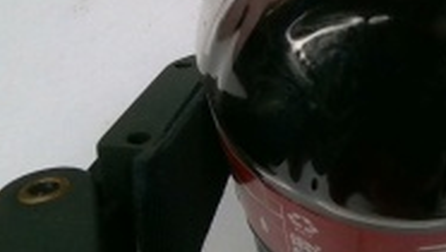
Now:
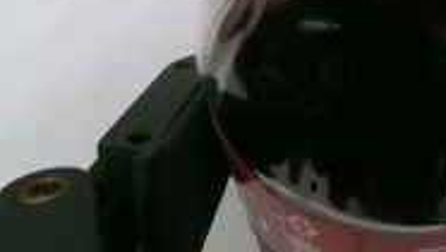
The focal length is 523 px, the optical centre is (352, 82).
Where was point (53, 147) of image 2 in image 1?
hidden
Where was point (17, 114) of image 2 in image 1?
[41, 135]
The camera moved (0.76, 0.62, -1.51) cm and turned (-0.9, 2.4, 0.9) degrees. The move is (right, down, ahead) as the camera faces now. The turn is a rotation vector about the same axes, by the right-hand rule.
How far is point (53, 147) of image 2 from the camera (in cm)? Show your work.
Match in image 1: hidden, so can't triangulate
Depth by eye ≈ 19.7 cm
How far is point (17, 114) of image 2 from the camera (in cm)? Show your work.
Match in image 1: (41, 135)
Lens distortion: small
Without the rotation = (41, 135) rotated by (0.9, -2.4, -0.9) degrees = (12, 133)
Parallax in y = 133 - 114 = 19 px
Pixels from centre = 133 - 82 = 51 px
Depth = (focal length * move down - pixels from centre * move ahead) / parallax = (523 * 0.62 - 51 * (-1.51)) / 19 = (324.26 - (-77.01)) / 19 = 401.27 / 19 = 21.1 cm
